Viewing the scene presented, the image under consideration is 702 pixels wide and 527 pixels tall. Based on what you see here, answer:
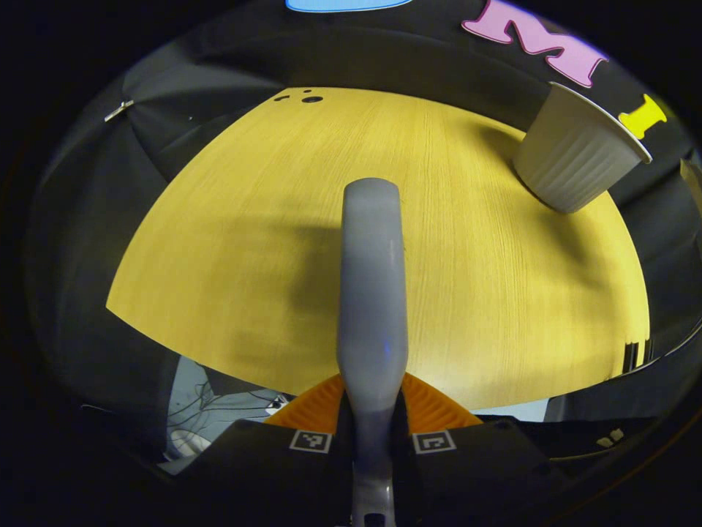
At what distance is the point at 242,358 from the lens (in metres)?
0.197

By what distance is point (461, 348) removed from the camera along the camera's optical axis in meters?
0.205

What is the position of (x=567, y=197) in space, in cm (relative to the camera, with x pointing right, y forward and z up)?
(35.2, 24.7, 12.9)

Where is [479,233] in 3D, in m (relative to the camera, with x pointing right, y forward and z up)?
(0.163, 0.265, 0.044)

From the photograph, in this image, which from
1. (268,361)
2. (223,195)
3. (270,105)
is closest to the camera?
(268,361)

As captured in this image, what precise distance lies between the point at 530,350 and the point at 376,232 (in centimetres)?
25.0

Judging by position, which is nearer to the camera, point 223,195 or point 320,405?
point 320,405

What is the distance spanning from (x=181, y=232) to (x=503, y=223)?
45.0 cm

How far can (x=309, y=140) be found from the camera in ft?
1.111

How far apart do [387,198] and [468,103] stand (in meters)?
0.589

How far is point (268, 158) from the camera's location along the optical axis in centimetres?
31.8

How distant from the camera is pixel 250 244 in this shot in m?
0.252

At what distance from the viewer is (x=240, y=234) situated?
10.17 inches

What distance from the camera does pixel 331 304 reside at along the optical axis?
8.80 inches

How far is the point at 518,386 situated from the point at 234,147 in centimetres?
59.0

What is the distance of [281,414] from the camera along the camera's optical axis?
3.30 inches

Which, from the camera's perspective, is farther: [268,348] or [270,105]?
[270,105]

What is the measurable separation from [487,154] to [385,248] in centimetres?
40.4

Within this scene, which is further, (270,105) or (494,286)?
(270,105)

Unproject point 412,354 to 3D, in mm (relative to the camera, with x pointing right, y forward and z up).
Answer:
(57, 203, -100)

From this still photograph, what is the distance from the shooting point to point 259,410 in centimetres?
73.3

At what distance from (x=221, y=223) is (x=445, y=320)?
296 mm

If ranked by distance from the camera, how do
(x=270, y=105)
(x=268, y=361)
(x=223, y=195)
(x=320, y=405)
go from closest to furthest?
1. (x=320, y=405)
2. (x=268, y=361)
3. (x=223, y=195)
4. (x=270, y=105)
